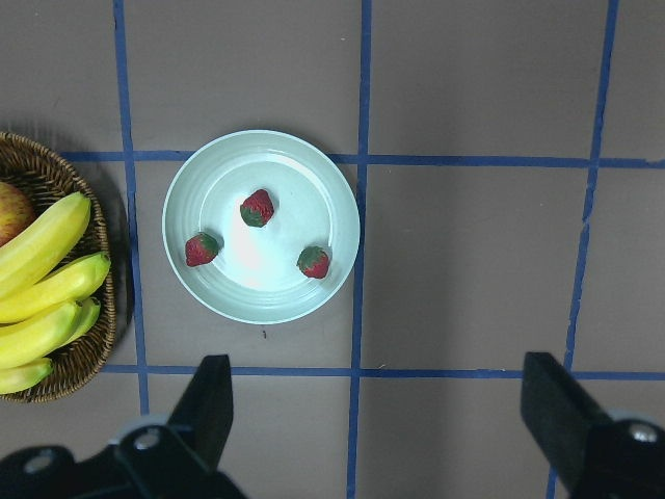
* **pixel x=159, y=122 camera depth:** 19.1 in
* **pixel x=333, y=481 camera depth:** 22.4 in
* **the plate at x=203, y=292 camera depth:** 19.7 in
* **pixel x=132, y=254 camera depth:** 20.2 in
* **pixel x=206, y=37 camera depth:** 18.5 in
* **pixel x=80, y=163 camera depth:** 19.4 in
